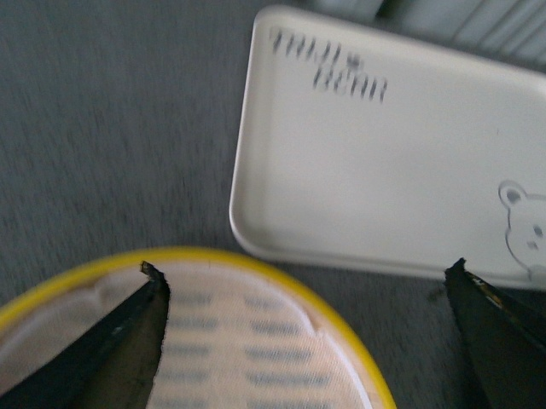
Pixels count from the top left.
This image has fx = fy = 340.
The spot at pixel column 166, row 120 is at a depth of 28 cm.
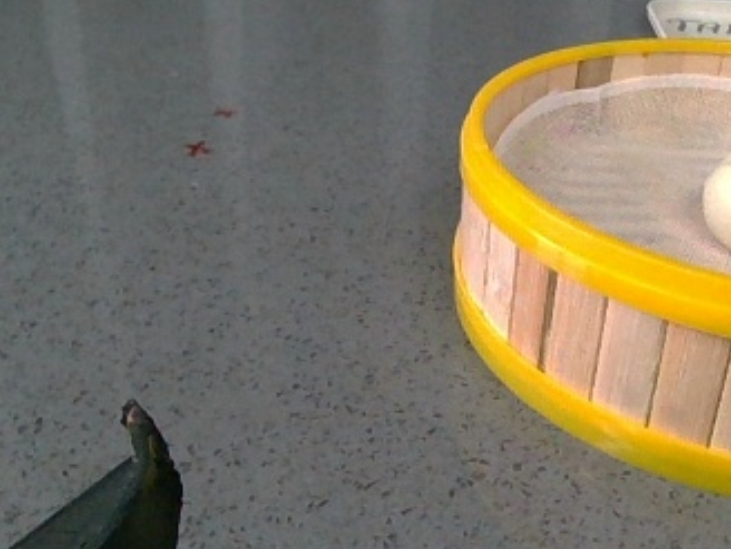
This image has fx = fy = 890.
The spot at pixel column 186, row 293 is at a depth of 34 cm.
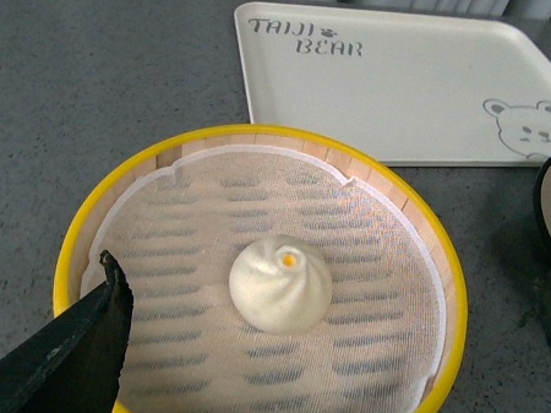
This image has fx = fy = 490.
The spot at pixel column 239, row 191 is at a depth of 34 cm.
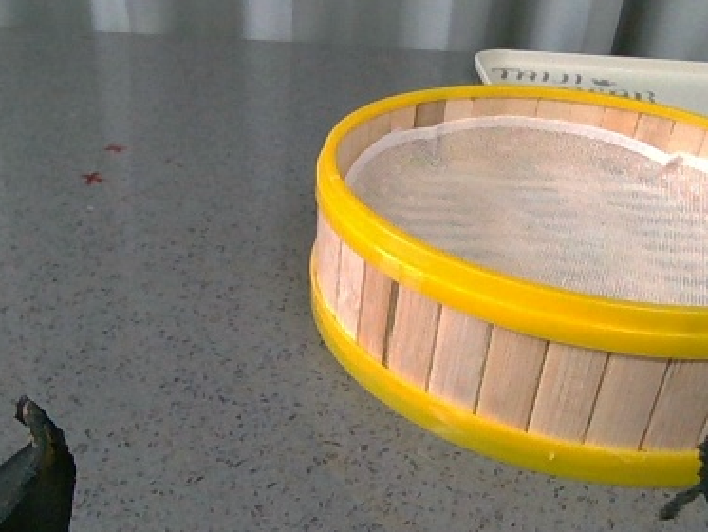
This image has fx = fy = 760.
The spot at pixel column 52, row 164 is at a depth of 45 cm.
